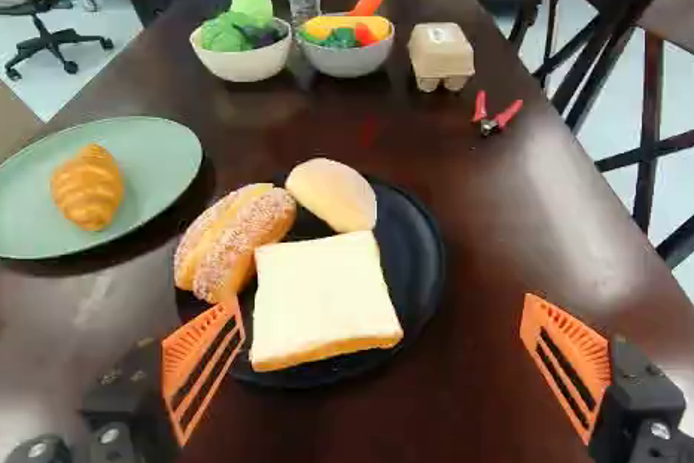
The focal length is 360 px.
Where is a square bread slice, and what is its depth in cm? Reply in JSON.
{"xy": [323, 301], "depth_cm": 28.4}
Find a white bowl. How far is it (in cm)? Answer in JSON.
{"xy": [250, 66], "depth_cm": 58.5}
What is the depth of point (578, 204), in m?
0.426
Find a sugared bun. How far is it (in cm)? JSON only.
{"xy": [323, 185], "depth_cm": 35.6}
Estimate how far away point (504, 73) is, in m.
0.654
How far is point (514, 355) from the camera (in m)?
0.302
